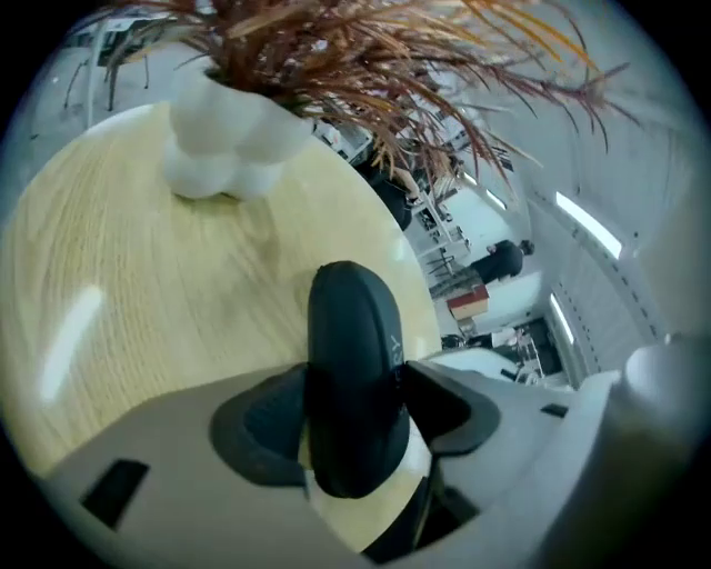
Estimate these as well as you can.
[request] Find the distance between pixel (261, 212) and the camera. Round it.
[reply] 13 cm
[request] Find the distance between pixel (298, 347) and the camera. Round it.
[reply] 11 cm
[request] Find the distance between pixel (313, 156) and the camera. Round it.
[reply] 23 cm
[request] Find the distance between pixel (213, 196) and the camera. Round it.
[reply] 10 cm
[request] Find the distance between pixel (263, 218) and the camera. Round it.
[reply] 13 cm
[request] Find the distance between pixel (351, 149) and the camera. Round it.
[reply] 237 cm
